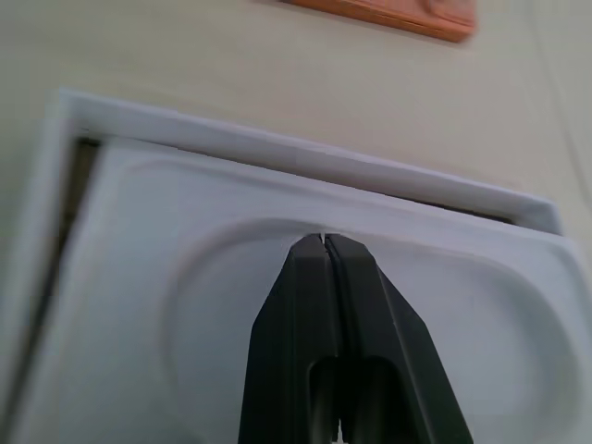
(1) Point (203, 288) and point (482, 197): which is further from the camera?
Solution: point (482, 197)
(2) Point (101, 193) and point (368, 308): which is further from the camera?
Solution: point (101, 193)
(3) From where this photo was taken, how far away is point (190, 391)? In cm, please.
Solution: approx. 7.8 centimeters
(4) Please tell me the depth of point (381, 283) as seen from the camera. In cm, please.
Solution: approx. 7.0 centimeters
(5) What distance is there between point (54, 373) and point (190, 391)? In cm, please.
Solution: approx. 2.7 centimeters
(6) Straight-line distance, point (368, 308) to point (101, 193)? In cm, please.
Solution: approx. 6.8 centimeters
(7) Estimate the real-world distance between point (381, 283) and point (482, 197). In cm, please.
Solution: approx. 7.8 centimeters
